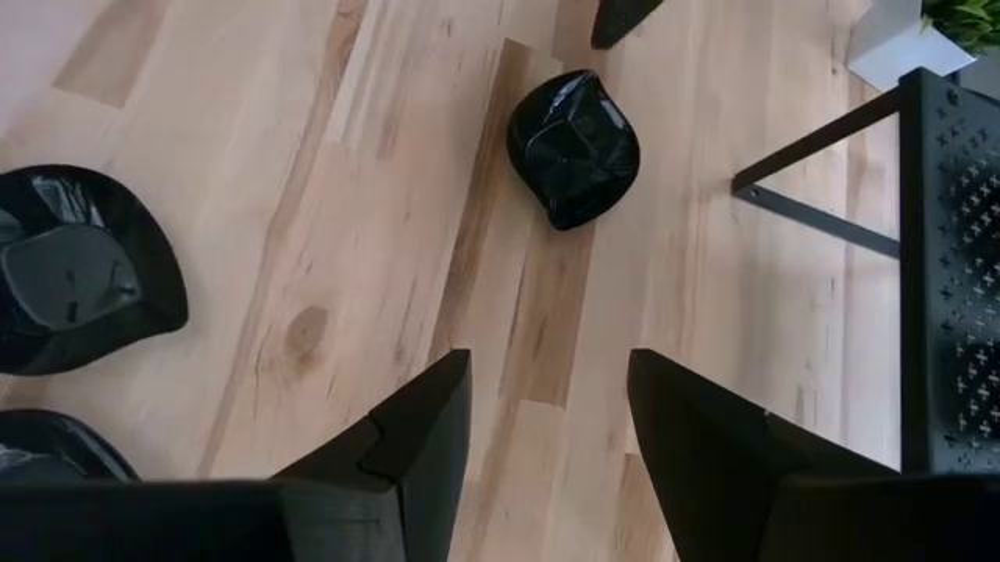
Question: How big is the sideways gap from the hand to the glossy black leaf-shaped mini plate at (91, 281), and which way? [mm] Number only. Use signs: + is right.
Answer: -207

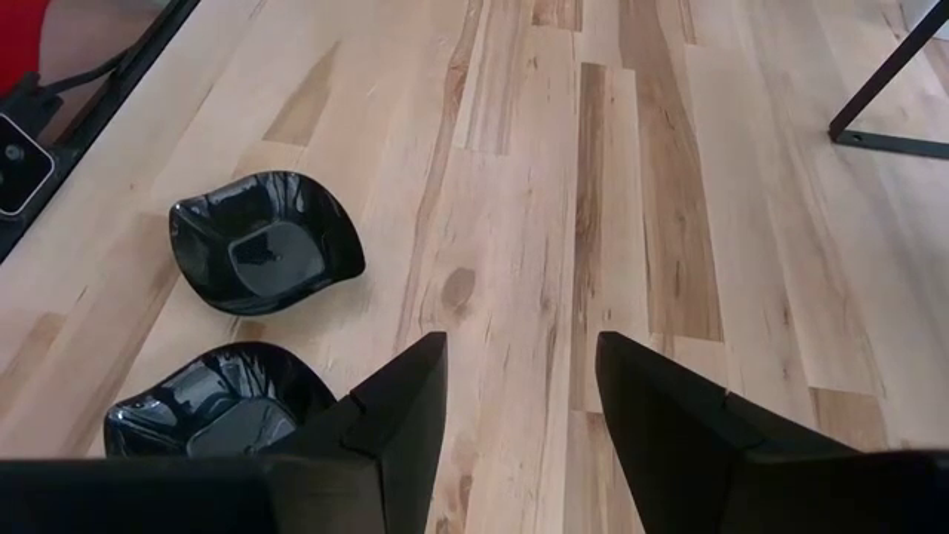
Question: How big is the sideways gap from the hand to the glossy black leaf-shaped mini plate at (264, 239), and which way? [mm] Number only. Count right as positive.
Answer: -138

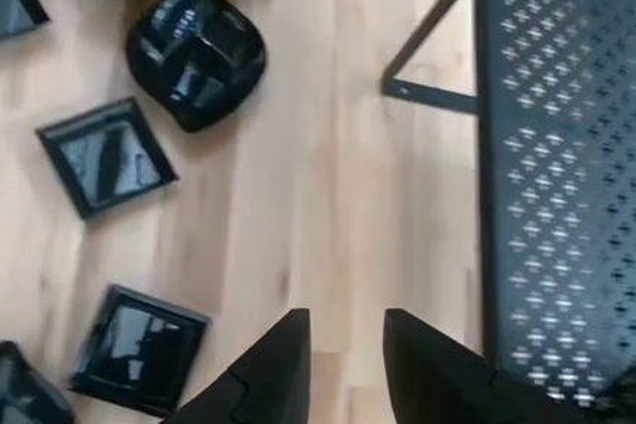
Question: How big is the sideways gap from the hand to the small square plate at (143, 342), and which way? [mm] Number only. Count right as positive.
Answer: -106

